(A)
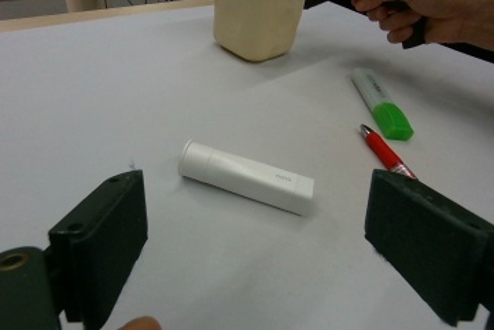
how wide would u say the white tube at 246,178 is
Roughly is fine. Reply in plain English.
About 1 inch, judging by the image.
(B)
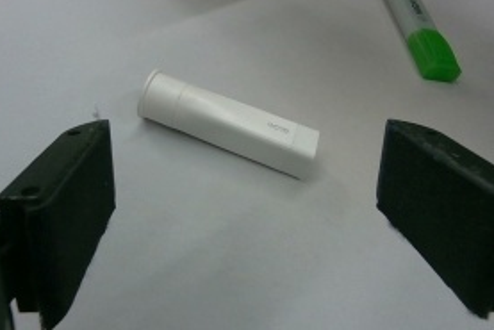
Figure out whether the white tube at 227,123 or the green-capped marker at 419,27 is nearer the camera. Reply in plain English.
It's the white tube.
